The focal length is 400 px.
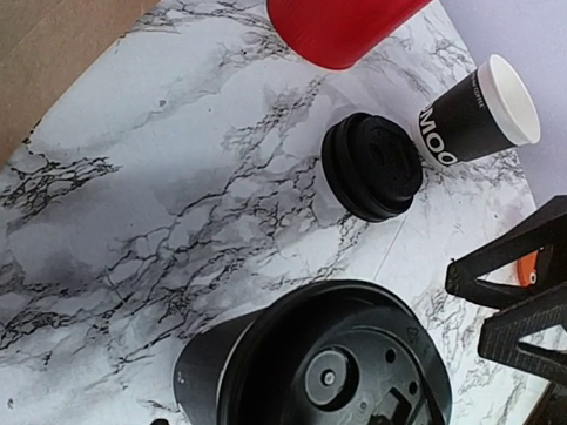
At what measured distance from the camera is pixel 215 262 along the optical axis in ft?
0.768

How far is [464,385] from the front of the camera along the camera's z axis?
32.8 centimetres

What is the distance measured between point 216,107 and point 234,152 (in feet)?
0.115

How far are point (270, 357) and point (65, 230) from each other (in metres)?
0.146

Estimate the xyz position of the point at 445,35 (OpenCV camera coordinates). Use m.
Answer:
(0.243, -0.264, 0.521)

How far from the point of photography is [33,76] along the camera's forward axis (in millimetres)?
168

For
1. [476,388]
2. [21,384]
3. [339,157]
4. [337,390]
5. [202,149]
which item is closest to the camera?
[337,390]

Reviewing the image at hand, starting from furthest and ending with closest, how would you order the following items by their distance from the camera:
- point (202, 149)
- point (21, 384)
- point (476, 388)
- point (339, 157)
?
point (476, 388), point (339, 157), point (202, 149), point (21, 384)

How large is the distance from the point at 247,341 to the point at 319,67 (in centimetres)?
28.5

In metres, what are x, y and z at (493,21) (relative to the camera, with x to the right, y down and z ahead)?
(0.362, -0.330, 0.566)

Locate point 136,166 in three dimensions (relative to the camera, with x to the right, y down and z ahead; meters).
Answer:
(-0.087, -0.028, 0.224)

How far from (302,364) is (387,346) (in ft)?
0.110

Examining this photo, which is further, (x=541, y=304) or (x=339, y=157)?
(x=339, y=157)

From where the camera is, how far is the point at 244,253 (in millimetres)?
246

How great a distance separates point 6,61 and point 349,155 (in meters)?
0.226

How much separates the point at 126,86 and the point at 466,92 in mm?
278

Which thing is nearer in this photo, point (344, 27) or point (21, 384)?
point (21, 384)

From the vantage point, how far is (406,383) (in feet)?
0.396

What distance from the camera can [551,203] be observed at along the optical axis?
17.0 centimetres

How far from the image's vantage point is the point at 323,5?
0.930 ft

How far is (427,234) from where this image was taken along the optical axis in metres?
0.350

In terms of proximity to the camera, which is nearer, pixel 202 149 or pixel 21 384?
pixel 21 384

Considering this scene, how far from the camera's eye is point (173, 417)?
0.632 feet
